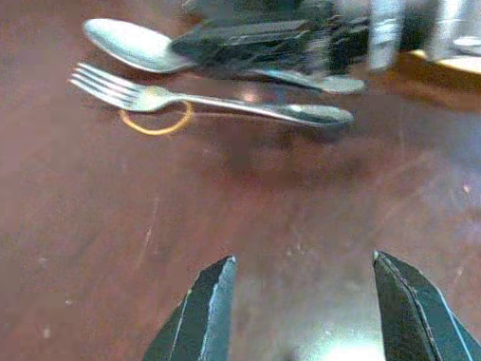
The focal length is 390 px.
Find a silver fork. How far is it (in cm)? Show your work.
Position in the image: (122, 93)
Edge pixels: (69, 80), (332, 126)
Span in the image = √((332 − 69)² + (126 − 80)²) = 267 px
Real span ≈ 17.6 cm
Depth = focal length × real span / span in the image = 390 × 17.6 / 267 = 25.7 cm
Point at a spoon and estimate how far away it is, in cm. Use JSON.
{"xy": [135, 45], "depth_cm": 25.0}
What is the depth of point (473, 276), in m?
0.18
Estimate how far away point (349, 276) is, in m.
0.18
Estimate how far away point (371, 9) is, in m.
0.17
